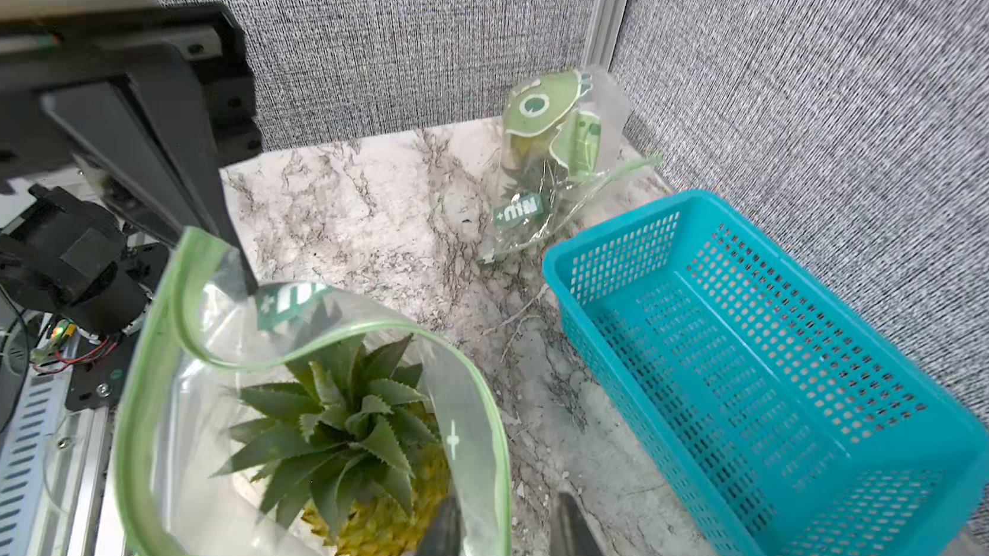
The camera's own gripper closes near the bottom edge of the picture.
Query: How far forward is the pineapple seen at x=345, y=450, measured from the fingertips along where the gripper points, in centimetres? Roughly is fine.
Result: 9 cm
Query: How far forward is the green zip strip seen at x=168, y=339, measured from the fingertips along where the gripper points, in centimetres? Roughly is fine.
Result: 6 cm
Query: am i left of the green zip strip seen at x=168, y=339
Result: no
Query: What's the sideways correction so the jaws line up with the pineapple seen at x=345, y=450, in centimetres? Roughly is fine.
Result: left by 8 cm
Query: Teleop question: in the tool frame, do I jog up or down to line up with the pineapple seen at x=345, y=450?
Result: down
